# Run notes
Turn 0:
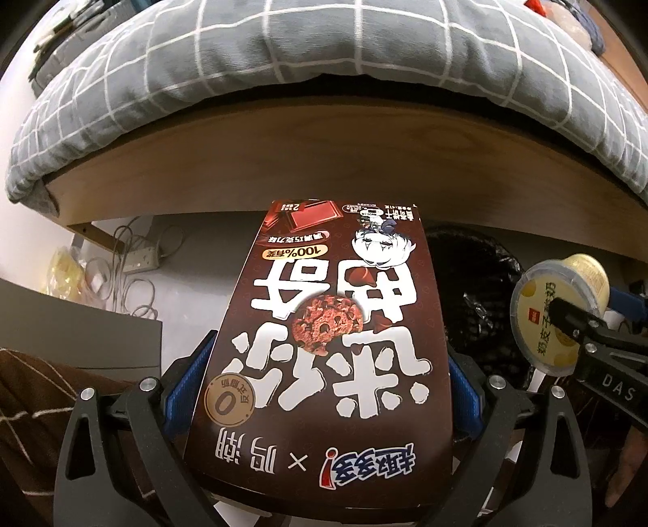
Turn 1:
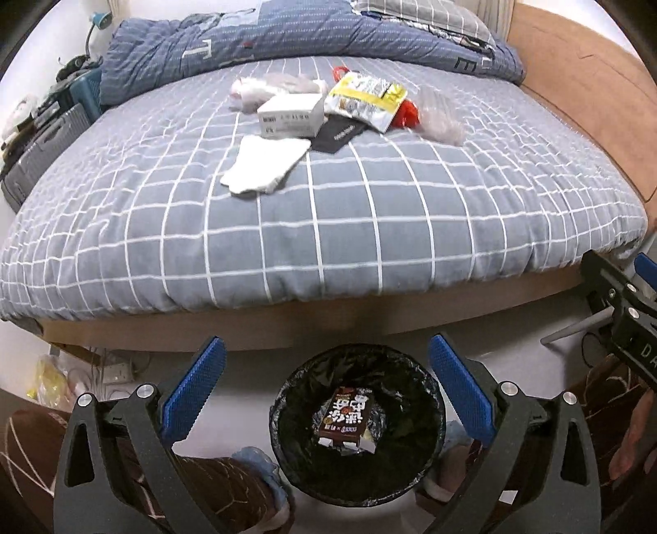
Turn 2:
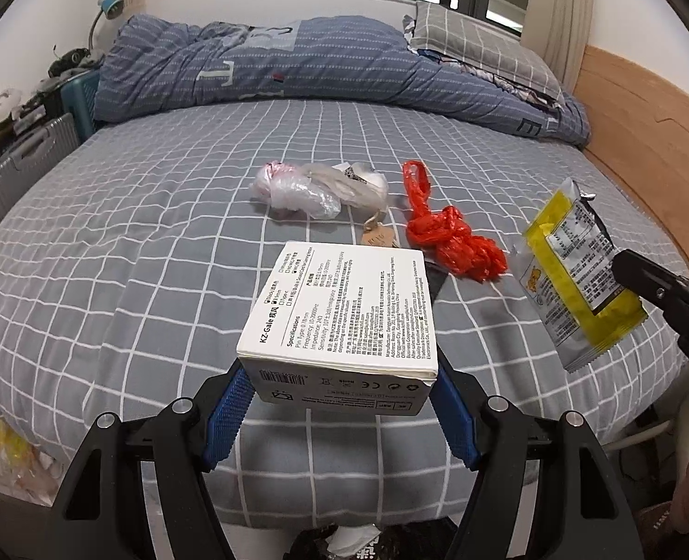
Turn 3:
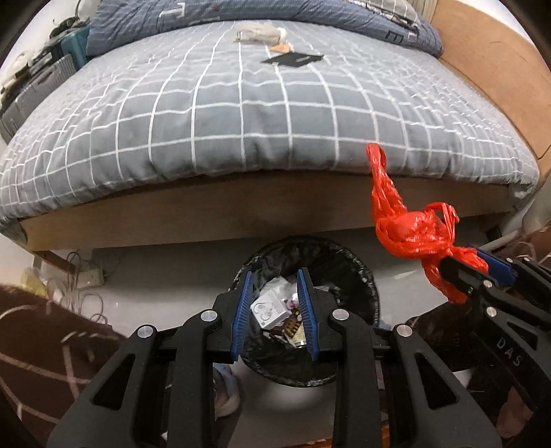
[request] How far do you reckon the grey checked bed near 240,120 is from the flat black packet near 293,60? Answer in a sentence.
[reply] It's about 17.1cm.
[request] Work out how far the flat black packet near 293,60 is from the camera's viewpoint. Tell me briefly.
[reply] 24.6cm, roughly.
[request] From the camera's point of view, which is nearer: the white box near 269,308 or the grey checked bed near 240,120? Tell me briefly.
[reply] Looks like the grey checked bed.
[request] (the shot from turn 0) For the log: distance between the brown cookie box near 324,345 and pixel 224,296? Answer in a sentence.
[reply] That's roughly 54.9cm.
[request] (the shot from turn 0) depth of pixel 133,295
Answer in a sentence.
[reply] Its depth is about 60.5cm.
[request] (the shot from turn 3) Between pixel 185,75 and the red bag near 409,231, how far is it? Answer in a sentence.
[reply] I'd say 30.6cm.
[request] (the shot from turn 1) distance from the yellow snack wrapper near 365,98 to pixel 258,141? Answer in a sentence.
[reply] It comes to 15.4cm.
